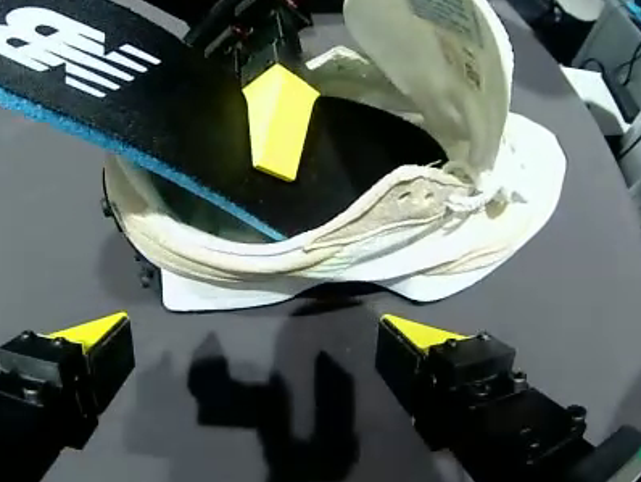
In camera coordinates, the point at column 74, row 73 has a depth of 2.5 inches.
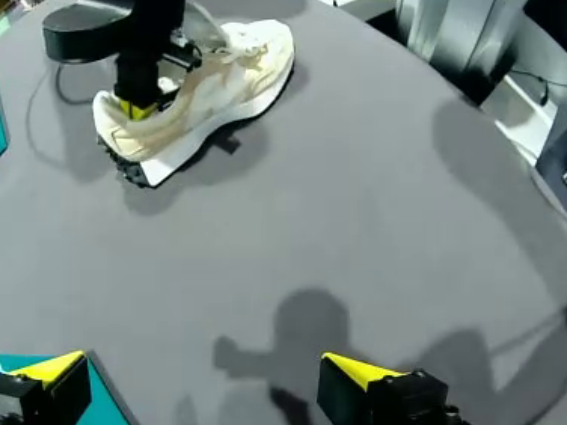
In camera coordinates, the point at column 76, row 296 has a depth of 11.8 inches.
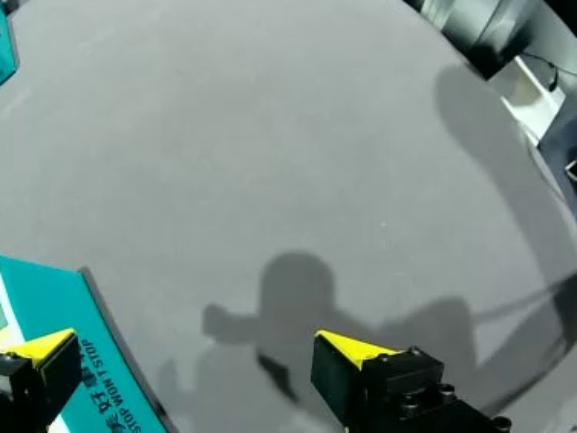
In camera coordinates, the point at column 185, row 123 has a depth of 14.0 inches.
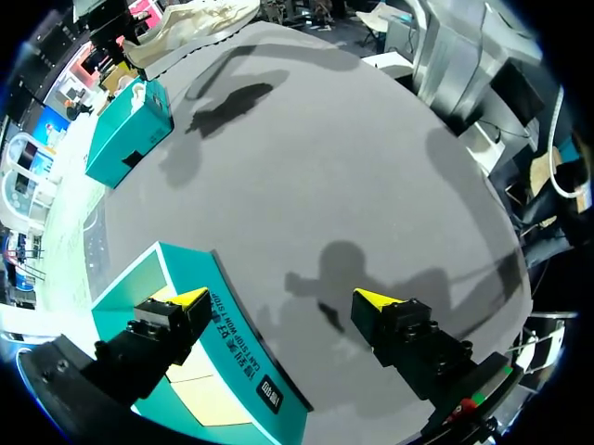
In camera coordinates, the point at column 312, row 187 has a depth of 13.6 inches.
